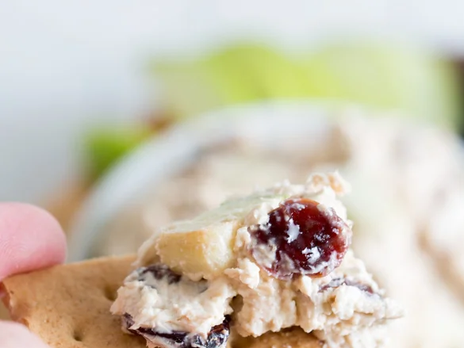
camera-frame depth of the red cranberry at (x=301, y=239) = 20.7 centimetres
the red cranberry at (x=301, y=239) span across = 1.2 centimetres
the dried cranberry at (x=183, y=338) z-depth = 20.8 centimetres
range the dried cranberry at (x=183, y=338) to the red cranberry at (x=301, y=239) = 2.3 centimetres
